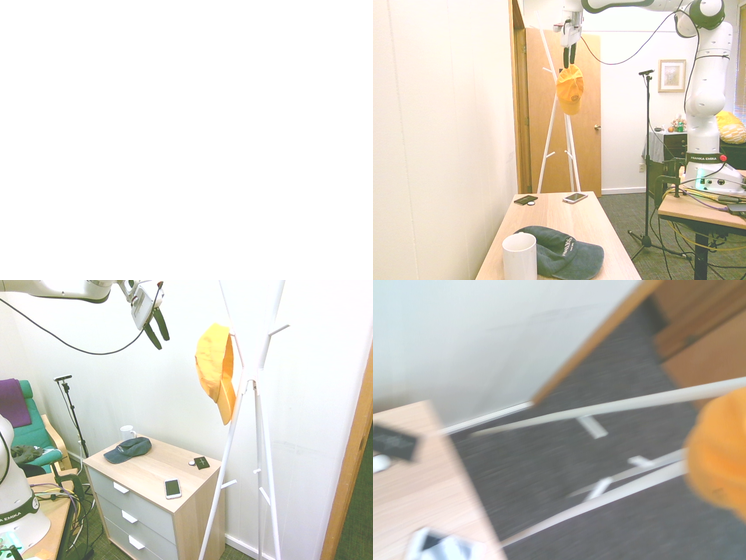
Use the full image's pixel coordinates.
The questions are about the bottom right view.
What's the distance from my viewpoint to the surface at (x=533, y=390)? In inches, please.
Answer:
It's roughly 58.9 in from the lens.
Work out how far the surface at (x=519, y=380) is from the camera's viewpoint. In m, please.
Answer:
1.279 m from the camera.
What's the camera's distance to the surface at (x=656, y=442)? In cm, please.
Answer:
199.0 cm, roughly.
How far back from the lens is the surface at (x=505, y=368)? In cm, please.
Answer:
109.9 cm or so.
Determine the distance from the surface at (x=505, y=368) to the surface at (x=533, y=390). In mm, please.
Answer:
About 404 mm apart.
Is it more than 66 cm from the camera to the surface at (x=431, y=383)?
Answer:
yes
